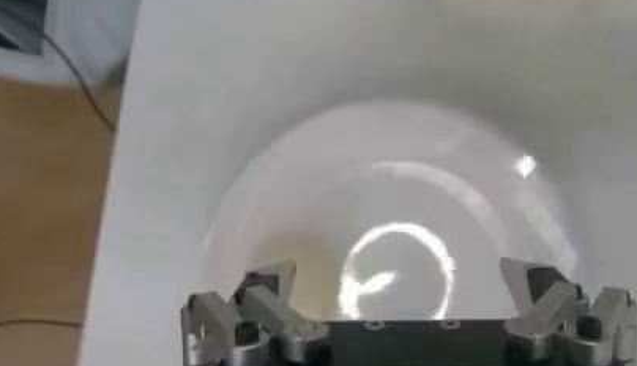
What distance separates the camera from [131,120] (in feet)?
1.40

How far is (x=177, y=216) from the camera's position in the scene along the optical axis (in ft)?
1.42

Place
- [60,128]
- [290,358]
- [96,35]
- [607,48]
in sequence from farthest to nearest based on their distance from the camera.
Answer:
1. [60,128]
2. [96,35]
3. [607,48]
4. [290,358]

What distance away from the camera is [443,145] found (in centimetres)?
40.9

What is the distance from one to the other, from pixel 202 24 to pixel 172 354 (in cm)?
26.7

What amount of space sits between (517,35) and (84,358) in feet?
1.45

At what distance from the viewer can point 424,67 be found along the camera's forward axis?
1.366ft

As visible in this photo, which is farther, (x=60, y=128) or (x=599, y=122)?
(x=60, y=128)

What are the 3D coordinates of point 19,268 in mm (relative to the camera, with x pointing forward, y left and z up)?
(1218, 647, -185)

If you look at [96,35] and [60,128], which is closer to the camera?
[96,35]

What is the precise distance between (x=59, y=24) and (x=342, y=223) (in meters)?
0.73

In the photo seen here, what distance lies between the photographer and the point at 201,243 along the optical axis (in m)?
0.44

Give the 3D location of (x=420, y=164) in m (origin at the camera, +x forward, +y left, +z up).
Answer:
(0.419, -0.084, 0.015)

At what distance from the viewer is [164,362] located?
1.464 feet

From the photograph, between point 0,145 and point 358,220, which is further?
point 0,145

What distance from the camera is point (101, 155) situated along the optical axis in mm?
1184

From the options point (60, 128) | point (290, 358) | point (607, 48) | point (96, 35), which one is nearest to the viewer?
point (290, 358)

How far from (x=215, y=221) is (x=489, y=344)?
29.2 centimetres

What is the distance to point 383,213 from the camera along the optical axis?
0.43 meters

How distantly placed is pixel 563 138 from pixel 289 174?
23.3 cm

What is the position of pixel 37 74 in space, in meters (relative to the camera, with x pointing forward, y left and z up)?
(0.965, 0.495, 0.193)

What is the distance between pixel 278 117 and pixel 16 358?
112.2 centimetres

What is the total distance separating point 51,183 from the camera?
119.4 cm
